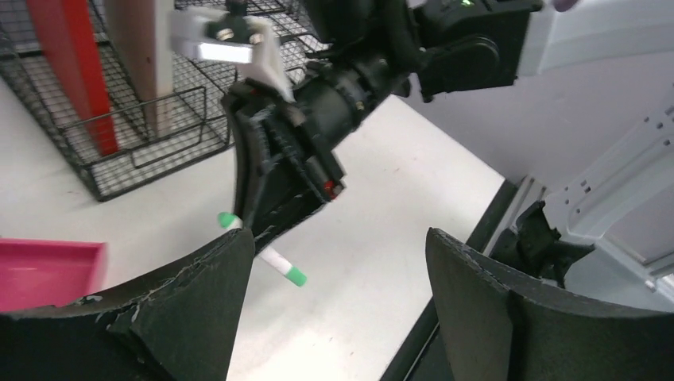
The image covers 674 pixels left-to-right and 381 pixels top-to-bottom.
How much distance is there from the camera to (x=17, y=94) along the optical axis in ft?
1.476

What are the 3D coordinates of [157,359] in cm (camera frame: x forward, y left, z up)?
(7.4, 4.0, -3.6)

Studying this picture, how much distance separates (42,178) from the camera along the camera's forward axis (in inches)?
15.76

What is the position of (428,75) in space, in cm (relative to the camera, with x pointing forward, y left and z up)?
(24.7, -6.2, 8.5)

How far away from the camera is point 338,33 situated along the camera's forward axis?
232 mm

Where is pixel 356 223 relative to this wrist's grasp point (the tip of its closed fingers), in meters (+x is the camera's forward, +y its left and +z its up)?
(0.368, -0.023, -0.026)

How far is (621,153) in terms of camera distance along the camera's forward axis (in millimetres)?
359

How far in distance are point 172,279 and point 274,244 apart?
0.369 meters

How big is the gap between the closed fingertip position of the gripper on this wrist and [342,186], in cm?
12.3

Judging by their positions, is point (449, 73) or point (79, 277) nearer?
point (449, 73)

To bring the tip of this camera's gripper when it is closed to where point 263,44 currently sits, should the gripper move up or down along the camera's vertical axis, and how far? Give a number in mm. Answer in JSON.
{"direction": "up", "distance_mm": 103}

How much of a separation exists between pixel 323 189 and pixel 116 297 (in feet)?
0.628

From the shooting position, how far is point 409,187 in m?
0.604

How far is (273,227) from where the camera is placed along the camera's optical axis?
10.77 inches

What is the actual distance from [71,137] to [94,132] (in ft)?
0.184

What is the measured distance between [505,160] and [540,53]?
1.890 feet

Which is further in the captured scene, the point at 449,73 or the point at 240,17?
the point at 449,73

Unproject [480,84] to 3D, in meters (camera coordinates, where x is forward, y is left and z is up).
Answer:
(0.245, -0.099, 0.078)

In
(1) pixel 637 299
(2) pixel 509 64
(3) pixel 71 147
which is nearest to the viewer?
(2) pixel 509 64

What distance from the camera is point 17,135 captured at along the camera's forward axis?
1.385ft

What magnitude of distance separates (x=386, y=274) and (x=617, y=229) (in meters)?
0.531

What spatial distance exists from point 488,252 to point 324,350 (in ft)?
1.062

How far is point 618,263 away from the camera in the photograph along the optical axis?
66.5 centimetres

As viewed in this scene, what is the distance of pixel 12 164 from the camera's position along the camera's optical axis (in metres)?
0.399

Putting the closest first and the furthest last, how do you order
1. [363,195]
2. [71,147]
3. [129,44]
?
[71,147] < [129,44] < [363,195]

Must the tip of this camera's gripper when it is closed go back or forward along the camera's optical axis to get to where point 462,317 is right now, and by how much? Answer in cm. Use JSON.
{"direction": "back", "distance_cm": 4.5}

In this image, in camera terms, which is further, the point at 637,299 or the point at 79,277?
the point at 637,299
